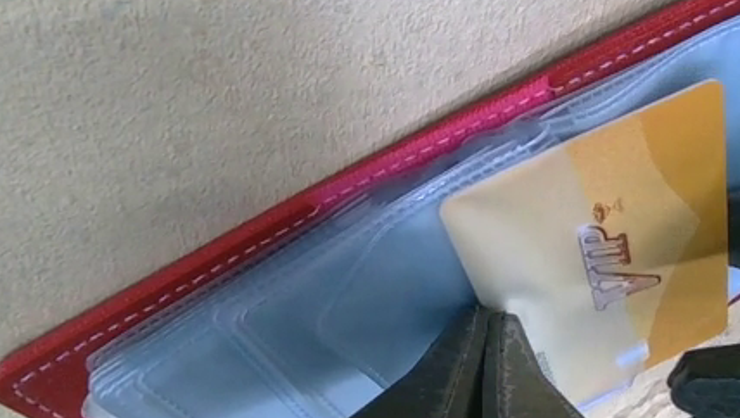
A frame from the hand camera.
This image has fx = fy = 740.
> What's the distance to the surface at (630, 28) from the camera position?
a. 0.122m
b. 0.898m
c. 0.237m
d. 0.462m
a. 0.122m
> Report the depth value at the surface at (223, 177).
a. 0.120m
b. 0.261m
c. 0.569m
a. 0.120m
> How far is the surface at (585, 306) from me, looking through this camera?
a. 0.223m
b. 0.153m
b. 0.153m
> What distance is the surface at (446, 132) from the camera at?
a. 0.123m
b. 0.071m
a. 0.123m
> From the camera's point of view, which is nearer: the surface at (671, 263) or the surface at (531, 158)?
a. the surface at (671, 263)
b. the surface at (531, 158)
b. the surface at (531, 158)
